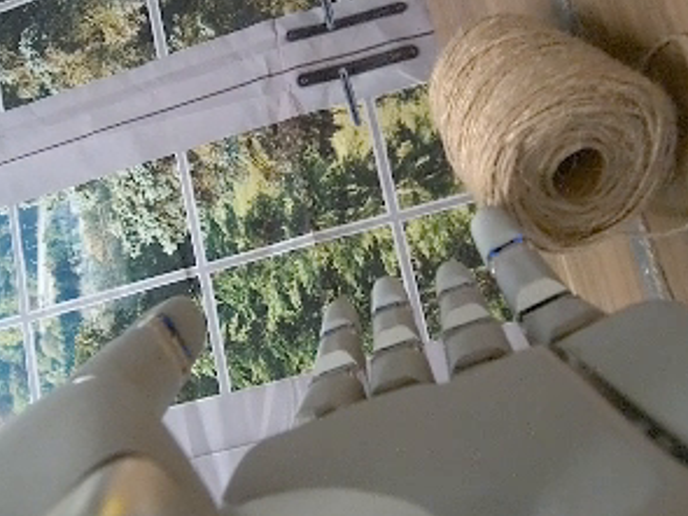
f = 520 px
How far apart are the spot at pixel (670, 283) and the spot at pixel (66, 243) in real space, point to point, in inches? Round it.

21 inches

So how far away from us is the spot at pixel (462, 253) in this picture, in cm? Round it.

51 centimeters

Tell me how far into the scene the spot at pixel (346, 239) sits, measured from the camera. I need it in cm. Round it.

52 centimeters

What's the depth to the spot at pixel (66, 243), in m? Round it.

0.53 meters

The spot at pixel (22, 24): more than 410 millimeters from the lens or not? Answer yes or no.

yes

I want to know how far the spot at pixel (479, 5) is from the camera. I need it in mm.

384 millimeters

